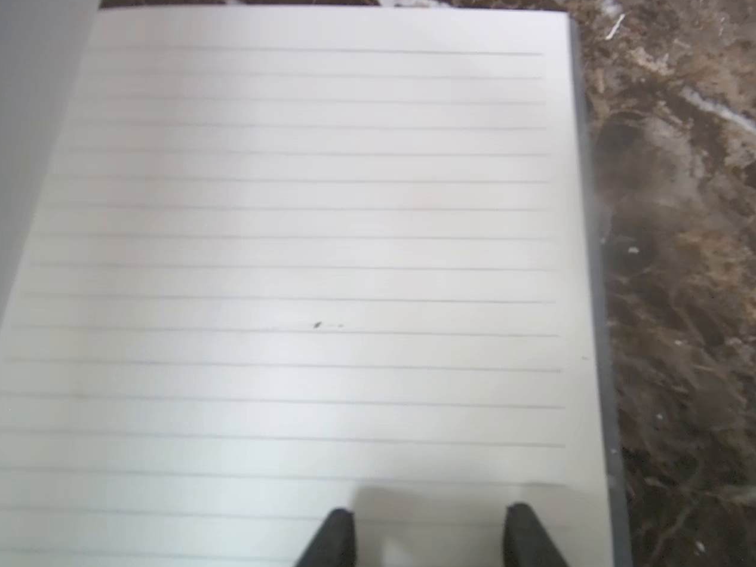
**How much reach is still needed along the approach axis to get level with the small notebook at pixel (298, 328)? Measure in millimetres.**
It's 37 millimetres.

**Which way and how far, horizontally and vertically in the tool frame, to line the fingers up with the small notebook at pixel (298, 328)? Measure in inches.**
The gripper should go 1.5 inches to the left and 1.2 inches up.

